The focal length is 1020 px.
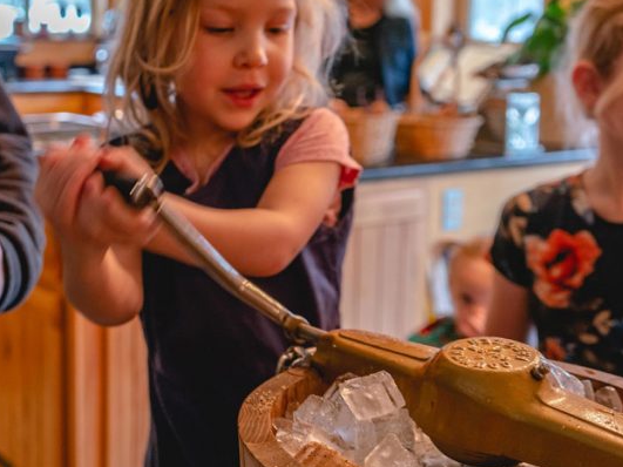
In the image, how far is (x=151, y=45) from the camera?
1.08 m

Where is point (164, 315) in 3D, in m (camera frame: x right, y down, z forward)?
(-0.16, 0.09, 1.09)

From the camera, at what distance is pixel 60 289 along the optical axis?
7.99 feet

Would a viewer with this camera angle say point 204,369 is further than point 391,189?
No

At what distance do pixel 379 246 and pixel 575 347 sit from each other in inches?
67.7

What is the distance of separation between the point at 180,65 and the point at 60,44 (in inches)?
320

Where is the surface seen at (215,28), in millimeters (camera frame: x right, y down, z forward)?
(-99, -212, 1045)

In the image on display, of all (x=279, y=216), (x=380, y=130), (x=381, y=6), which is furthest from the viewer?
(x=381, y=6)

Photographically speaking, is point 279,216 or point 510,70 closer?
point 279,216

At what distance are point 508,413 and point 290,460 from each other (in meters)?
0.14

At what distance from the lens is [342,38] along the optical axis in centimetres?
138

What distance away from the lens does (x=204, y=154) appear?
3.72 ft

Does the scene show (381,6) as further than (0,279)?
Yes

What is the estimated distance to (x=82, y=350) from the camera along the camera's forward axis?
2.46 m

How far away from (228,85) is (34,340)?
1.71 meters

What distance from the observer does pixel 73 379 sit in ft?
8.14

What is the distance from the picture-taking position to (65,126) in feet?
11.4

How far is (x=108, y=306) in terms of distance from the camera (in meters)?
1.02

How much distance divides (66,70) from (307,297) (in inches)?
273

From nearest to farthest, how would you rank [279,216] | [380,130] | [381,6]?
[279,216]
[380,130]
[381,6]

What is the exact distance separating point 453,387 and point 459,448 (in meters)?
0.04

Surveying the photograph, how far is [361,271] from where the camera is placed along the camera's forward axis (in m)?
3.04

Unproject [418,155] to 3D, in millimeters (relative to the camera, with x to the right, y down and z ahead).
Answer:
(331, -244, 3209)
